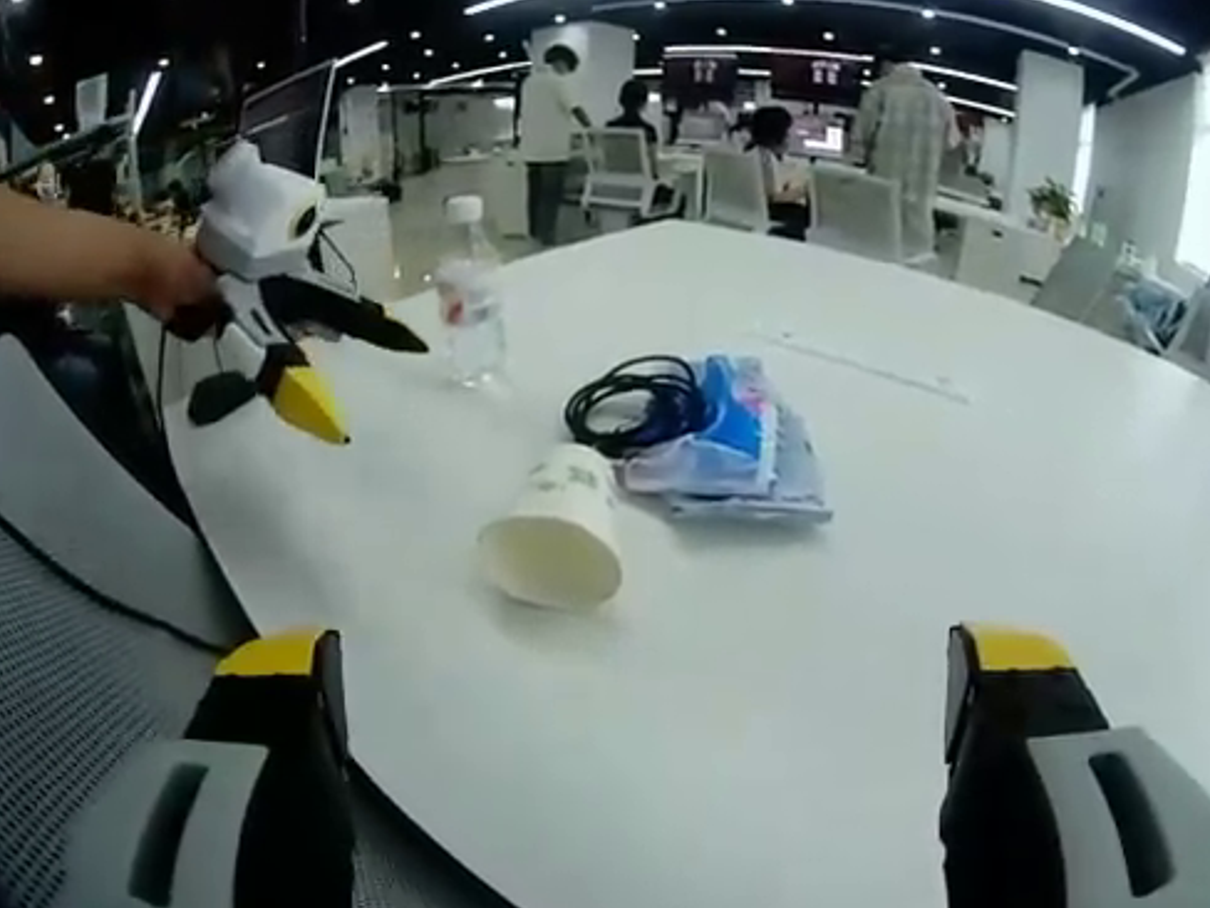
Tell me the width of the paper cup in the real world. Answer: Probably around 2.8 inches.
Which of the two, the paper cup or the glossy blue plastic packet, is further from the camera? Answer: The glossy blue plastic packet is the more distant one.
